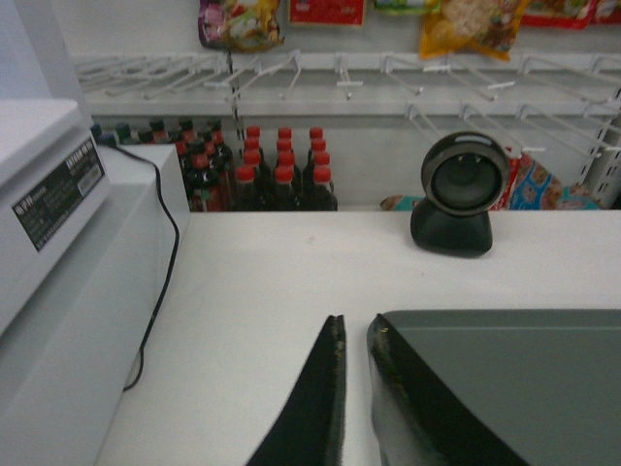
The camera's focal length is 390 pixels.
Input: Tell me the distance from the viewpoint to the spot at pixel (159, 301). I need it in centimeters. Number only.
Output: 37.3
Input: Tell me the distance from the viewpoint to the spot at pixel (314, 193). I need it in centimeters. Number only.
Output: 71.6
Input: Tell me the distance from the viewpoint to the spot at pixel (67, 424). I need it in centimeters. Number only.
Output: 23.3
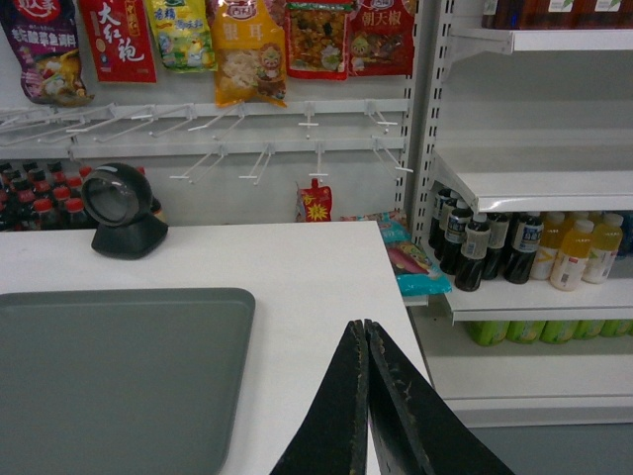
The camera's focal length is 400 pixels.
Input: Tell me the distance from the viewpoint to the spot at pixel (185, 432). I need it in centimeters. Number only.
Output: 34.5
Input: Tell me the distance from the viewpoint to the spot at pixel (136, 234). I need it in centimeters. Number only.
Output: 58.7
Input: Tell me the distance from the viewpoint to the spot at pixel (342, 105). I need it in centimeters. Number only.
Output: 100.1
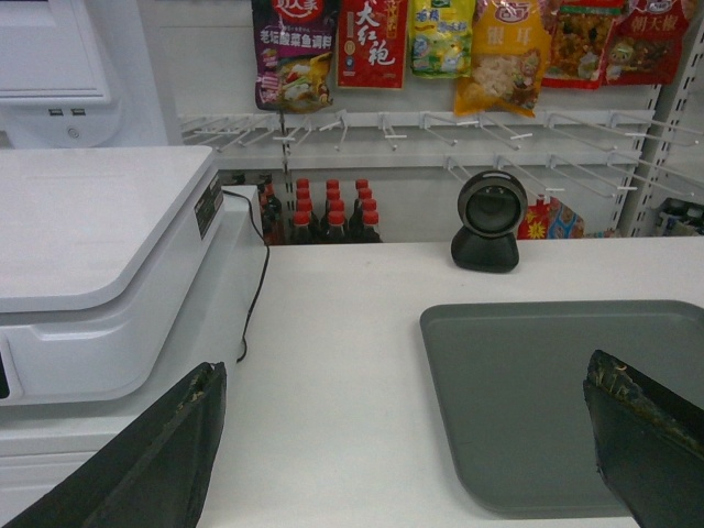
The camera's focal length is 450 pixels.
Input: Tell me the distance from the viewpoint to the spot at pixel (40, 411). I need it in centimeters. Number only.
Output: 26.0
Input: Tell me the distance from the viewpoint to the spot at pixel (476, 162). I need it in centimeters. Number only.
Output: 107.7
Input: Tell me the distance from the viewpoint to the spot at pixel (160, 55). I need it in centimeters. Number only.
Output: 51.5
